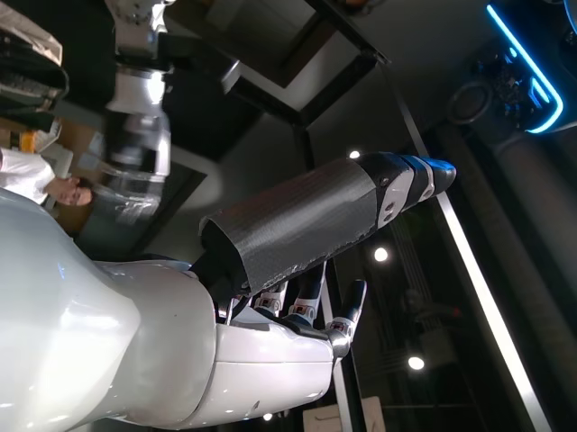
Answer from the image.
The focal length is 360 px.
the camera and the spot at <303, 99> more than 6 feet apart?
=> yes
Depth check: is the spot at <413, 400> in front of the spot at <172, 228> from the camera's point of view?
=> yes
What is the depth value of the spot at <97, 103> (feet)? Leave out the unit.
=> 10.5
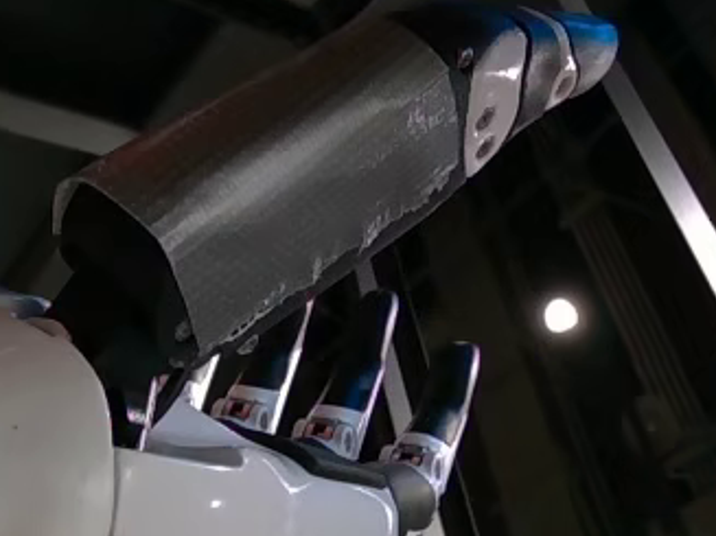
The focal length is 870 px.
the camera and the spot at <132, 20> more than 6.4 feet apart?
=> yes
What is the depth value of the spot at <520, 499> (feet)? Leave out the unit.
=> 12.2
